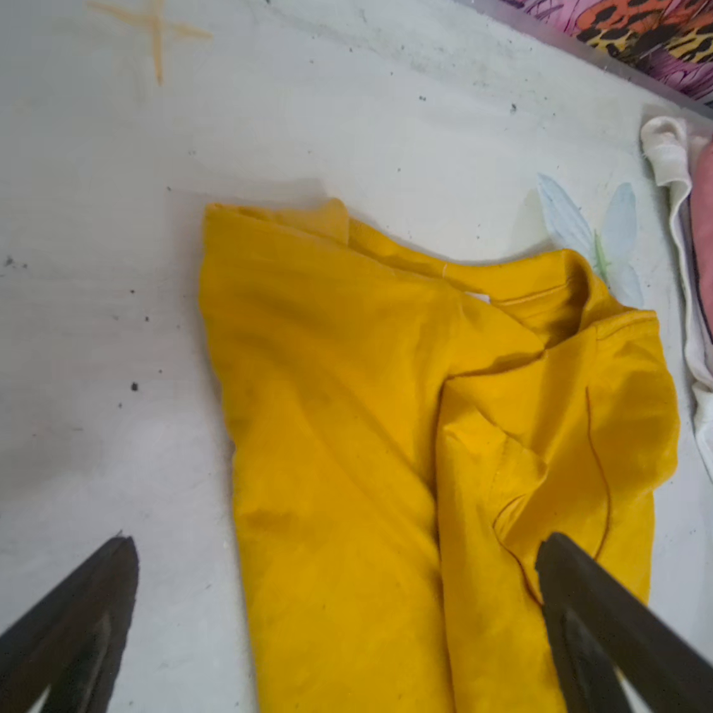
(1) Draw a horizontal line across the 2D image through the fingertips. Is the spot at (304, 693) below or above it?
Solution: below
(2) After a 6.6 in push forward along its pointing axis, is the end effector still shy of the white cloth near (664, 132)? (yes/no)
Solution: yes
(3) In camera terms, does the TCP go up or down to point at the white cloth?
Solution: up
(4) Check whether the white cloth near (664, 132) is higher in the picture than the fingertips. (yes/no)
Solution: yes
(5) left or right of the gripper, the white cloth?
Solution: right
